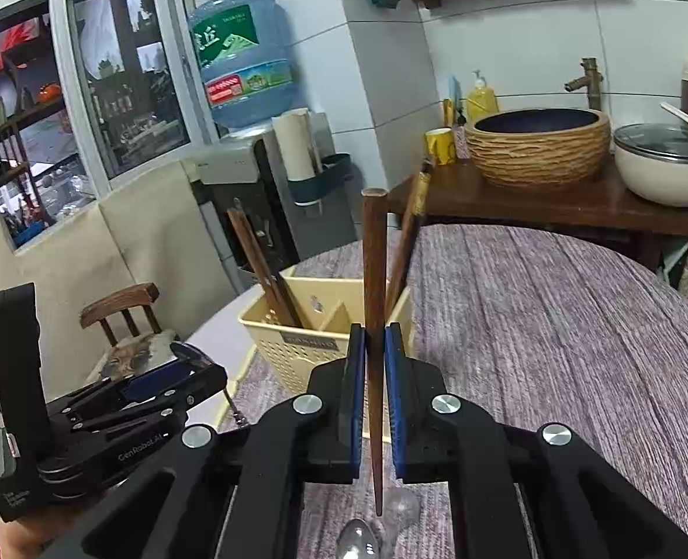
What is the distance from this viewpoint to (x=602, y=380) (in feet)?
0.97

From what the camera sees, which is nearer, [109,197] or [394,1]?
[394,1]

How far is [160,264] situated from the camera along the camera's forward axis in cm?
100.6

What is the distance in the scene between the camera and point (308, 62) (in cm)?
88.7

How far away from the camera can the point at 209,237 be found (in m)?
1.12

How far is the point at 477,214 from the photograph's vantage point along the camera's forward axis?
0.76m

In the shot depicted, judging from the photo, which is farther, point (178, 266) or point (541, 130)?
point (178, 266)

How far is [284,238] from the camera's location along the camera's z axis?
3.141 feet

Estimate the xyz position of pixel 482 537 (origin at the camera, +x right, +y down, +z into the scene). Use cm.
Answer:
(2.1, 4.2, 4.3)

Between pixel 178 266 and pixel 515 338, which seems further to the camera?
pixel 178 266

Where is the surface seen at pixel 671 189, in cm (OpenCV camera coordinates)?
(60.2, -15.0, 44.0)

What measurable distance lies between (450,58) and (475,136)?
1.579 ft

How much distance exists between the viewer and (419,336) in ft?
1.49

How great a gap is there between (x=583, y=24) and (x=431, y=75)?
55.1 cm

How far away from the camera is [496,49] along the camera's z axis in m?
0.88

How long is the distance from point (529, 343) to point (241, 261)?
98.0cm

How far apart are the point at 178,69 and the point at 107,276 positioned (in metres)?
0.68

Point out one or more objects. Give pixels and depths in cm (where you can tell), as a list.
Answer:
- single upright brown wooden chopstick (373, 275): 11.2 cm
- silver spoon (359, 553)
